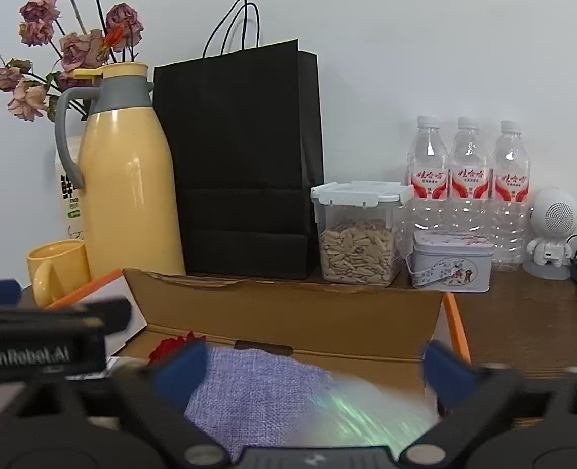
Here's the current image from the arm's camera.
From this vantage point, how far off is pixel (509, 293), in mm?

429 mm

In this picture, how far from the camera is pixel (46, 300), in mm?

397 mm

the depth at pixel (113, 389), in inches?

3.0 in

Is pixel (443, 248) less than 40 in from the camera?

Yes

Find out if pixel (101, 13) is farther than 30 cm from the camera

Yes

